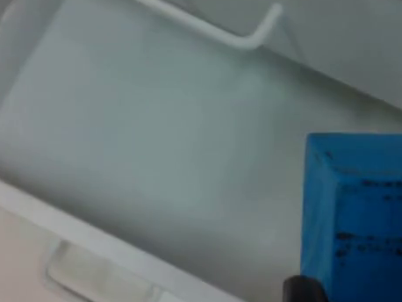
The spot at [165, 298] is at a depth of 32.8 cm.
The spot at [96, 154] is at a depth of 35.9 cm.
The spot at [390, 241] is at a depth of 9.7 cm.
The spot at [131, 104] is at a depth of 36.8 cm.
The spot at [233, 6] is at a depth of 26.8 cm.
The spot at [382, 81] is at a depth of 25.8 cm.
